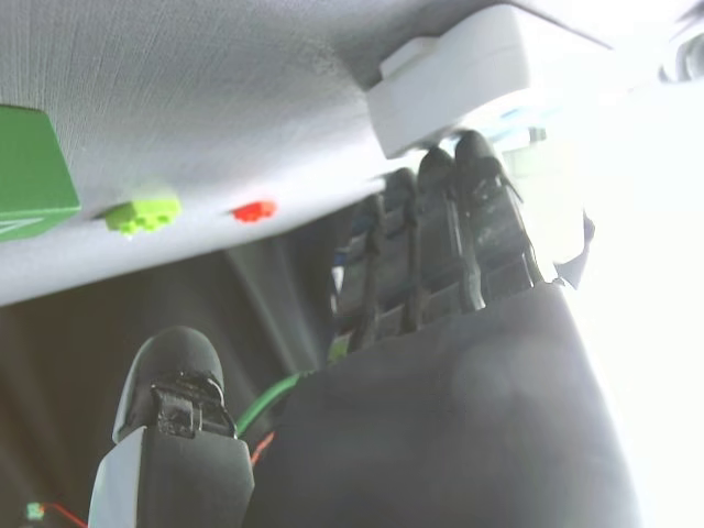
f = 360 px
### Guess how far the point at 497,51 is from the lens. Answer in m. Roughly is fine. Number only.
0.12

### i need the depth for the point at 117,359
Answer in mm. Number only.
677

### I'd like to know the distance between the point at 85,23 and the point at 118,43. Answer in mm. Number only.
9

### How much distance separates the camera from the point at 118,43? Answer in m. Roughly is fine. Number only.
0.08

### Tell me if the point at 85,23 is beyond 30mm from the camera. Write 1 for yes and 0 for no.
1

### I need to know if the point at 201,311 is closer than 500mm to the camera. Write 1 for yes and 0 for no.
0

